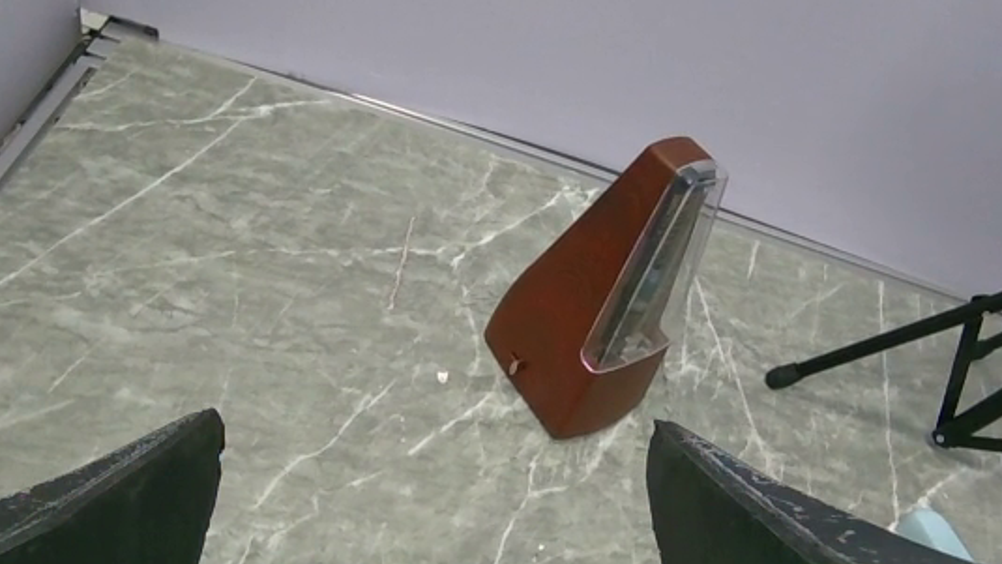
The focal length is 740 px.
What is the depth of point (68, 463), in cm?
40.6
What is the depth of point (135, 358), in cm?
45.6
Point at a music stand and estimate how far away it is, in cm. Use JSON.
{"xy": [957, 430], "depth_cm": 61.0}
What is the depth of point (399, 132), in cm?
67.0
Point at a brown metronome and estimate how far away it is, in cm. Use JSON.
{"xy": [579, 332], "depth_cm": 46.9}
